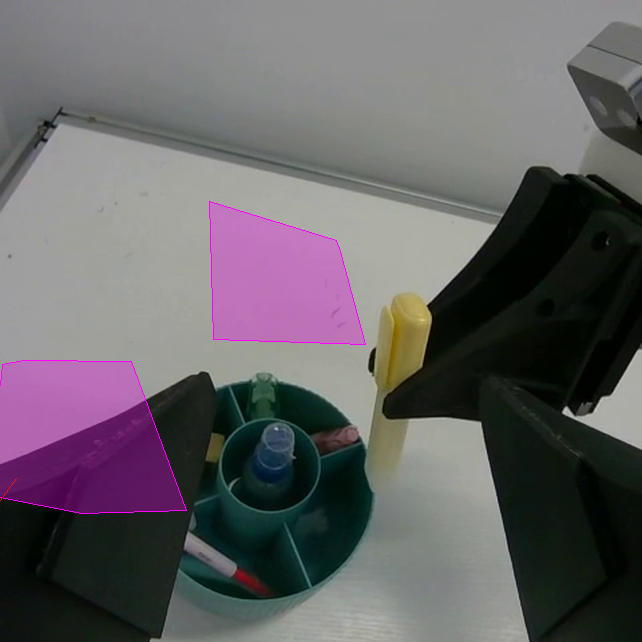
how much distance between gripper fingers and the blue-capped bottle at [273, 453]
158 mm
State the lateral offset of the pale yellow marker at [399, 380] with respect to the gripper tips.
right: 20 mm
